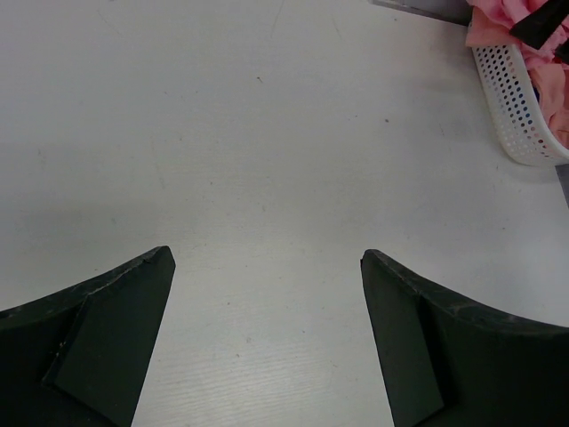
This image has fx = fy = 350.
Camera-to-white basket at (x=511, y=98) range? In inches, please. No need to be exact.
22 inches

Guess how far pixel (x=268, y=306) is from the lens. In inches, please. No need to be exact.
16 inches

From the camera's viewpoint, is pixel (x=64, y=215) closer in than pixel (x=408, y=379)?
no

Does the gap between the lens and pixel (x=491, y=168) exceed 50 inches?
no

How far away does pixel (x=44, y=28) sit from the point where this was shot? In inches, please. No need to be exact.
15 inches

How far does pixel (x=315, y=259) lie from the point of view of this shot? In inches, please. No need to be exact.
17 inches

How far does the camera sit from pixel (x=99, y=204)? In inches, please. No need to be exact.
14 inches

